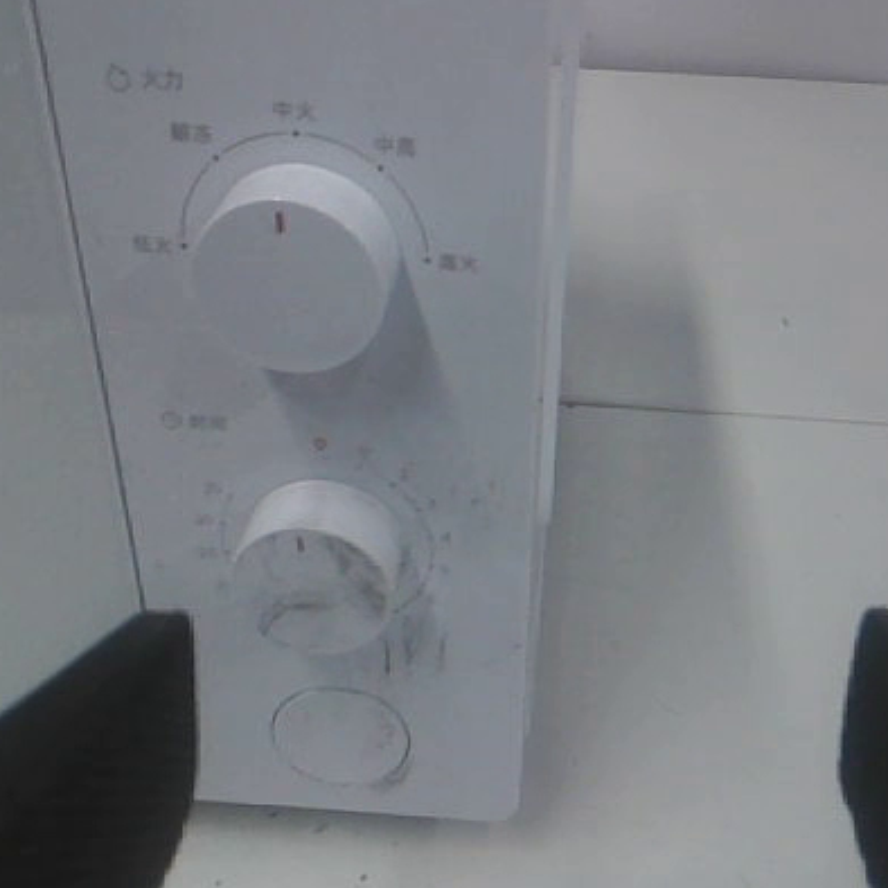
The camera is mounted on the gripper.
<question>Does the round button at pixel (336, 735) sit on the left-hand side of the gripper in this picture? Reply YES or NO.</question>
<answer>YES</answer>
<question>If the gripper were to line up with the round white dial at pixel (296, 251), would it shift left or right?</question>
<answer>left</answer>
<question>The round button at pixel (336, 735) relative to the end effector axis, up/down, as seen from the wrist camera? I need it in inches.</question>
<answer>4.5 down</answer>
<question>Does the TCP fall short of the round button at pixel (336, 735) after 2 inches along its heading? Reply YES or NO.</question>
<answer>YES</answer>
